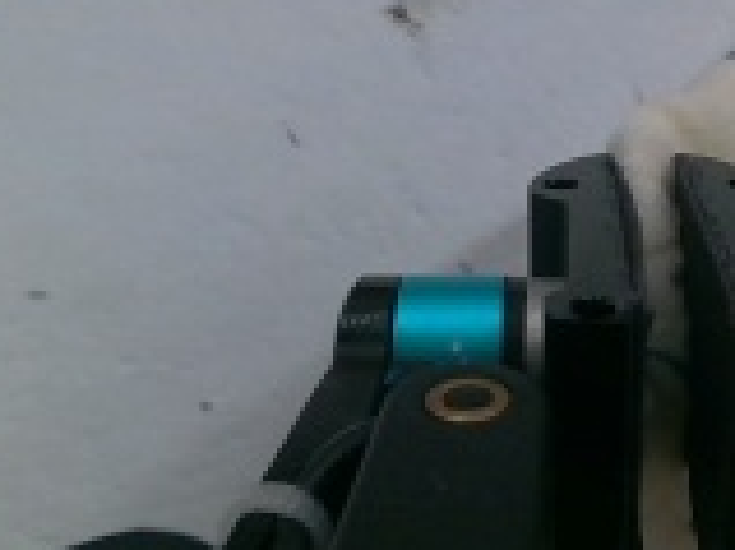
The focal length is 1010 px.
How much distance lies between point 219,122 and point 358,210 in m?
0.024

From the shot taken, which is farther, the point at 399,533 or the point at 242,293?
the point at 242,293

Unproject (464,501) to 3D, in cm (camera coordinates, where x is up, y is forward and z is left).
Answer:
(-1.4, 6.2, -0.6)

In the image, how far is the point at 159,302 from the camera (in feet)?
0.448

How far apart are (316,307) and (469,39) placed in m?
0.049

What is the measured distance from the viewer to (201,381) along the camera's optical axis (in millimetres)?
132

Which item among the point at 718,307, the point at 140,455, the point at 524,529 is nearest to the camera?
the point at 524,529

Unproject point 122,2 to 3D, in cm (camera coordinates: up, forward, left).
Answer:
(4.1, 15.6, 3.6)

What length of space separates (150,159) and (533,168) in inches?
2.11

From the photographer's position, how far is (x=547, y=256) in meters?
0.099

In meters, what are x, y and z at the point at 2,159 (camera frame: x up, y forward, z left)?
(0.016, 0.146, 0.049)

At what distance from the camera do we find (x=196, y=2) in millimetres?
156

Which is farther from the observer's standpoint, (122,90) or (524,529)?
(122,90)

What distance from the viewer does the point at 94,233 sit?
0.462ft

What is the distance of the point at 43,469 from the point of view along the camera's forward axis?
129 millimetres

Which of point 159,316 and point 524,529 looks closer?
point 524,529

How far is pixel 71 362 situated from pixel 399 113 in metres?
0.055

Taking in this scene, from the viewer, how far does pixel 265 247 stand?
0.457ft

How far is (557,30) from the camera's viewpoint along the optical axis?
15.3 centimetres

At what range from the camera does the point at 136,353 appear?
0.134 meters

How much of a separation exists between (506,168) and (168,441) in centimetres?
5.7

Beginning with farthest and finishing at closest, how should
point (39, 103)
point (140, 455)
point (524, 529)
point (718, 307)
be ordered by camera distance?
point (39, 103)
point (140, 455)
point (718, 307)
point (524, 529)

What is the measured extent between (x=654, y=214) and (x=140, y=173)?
0.073m
